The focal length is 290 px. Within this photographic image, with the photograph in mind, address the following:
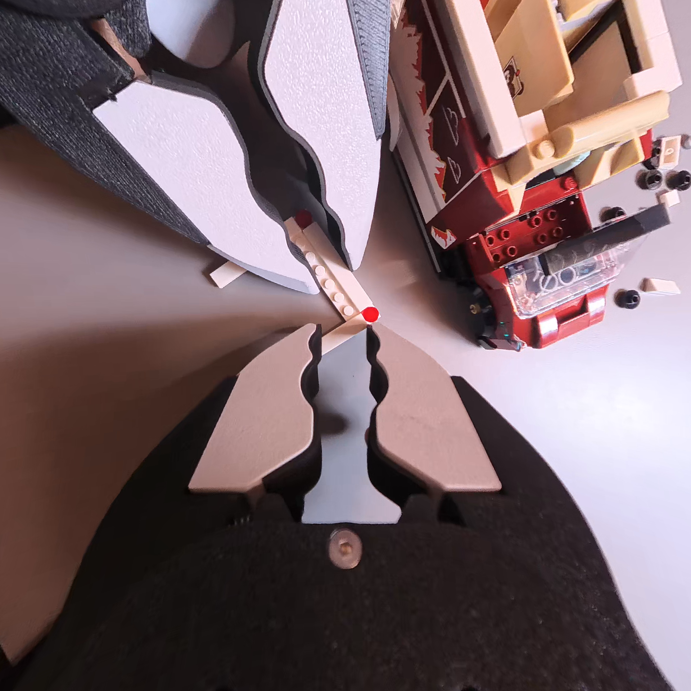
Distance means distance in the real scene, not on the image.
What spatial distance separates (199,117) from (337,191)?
45 mm

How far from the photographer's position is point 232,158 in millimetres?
86

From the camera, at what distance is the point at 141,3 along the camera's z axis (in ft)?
0.198

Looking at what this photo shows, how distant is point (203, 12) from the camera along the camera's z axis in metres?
0.078

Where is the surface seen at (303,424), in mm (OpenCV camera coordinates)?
(-11, 21, 78)

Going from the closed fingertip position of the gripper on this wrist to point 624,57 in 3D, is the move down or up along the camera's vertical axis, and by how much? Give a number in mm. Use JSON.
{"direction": "up", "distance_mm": 86}

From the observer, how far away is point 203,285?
0.465 ft

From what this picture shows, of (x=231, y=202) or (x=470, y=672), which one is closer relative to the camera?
(x=470, y=672)

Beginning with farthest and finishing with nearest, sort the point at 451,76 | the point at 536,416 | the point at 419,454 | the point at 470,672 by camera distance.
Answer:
1. the point at 536,416
2. the point at 451,76
3. the point at 419,454
4. the point at 470,672

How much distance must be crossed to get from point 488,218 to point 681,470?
0.695ft

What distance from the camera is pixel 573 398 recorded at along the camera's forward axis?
16.8 centimetres

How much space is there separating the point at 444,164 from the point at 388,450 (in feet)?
0.353

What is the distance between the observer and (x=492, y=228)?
0.415 ft

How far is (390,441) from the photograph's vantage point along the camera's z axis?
0.073m

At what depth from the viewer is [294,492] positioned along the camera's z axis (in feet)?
0.236

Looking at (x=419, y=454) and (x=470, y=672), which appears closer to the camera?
(x=470, y=672)

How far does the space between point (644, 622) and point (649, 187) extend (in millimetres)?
264

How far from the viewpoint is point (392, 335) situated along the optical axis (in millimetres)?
116

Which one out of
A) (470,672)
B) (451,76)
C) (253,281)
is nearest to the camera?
(470,672)

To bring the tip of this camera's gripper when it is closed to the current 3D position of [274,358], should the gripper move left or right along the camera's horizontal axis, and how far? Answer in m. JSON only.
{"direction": "left", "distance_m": 0.025}

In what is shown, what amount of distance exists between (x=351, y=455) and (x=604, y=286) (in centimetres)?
14.2

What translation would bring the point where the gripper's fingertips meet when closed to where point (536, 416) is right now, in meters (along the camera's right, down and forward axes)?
(0.110, 0.049, 0.022)

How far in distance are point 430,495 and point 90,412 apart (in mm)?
160

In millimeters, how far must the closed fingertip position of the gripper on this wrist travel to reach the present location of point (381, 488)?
83

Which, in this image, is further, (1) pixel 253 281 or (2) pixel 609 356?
(2) pixel 609 356

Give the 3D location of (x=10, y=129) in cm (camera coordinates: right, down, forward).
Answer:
(-14.8, -9.6, 12.8)

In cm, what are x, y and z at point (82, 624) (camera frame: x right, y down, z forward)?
(-4.0, 4.3, 4.4)
